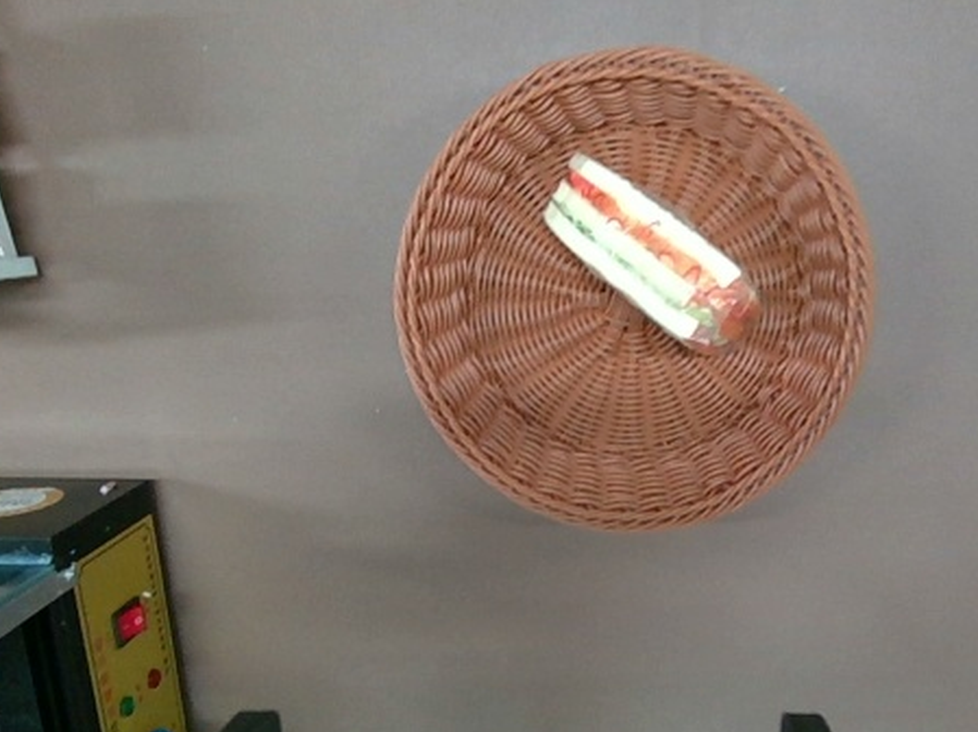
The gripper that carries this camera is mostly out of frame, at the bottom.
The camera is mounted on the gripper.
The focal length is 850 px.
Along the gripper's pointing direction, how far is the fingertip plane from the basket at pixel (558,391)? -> 43.0 centimeters.
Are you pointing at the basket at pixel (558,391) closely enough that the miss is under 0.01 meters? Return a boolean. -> False
